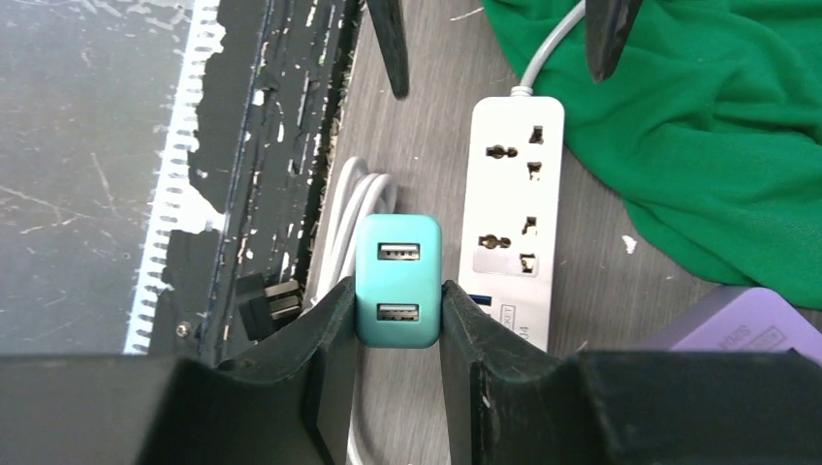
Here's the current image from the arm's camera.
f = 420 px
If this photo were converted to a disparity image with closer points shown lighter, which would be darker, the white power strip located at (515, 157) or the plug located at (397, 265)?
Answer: the white power strip
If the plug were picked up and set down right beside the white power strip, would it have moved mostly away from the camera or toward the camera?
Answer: away from the camera
